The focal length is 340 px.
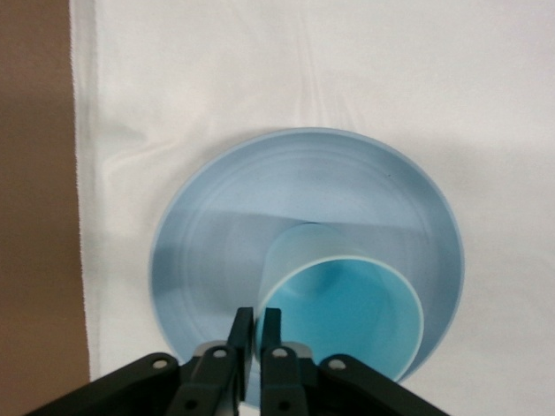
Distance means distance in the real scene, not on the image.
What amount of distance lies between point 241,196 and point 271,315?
8.6 centimetres

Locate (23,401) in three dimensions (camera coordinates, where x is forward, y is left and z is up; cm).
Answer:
(25.2, 18.8, -14.3)

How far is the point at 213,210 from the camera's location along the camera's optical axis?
215mm

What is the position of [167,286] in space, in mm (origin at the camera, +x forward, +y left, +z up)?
(221, 71, -51)

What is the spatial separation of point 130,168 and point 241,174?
0.229ft

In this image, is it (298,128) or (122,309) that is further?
(122,309)

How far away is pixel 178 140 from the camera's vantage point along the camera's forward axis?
21.0cm

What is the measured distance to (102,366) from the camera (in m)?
0.25

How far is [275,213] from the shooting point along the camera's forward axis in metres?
0.22

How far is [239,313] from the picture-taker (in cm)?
15.5

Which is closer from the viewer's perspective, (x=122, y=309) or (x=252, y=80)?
(x=252, y=80)

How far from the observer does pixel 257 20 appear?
0.638 feet

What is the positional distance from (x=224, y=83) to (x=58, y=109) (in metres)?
0.10

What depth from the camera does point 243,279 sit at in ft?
0.75

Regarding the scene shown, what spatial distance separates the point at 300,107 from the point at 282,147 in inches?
1.07

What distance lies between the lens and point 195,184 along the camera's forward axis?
0.21 m

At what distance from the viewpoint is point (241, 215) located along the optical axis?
219 mm

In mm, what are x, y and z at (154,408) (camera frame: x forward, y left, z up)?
(107, 39, -64)

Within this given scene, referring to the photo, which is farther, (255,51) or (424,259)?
(424,259)

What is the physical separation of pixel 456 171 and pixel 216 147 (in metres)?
0.15

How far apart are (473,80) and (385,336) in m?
0.16
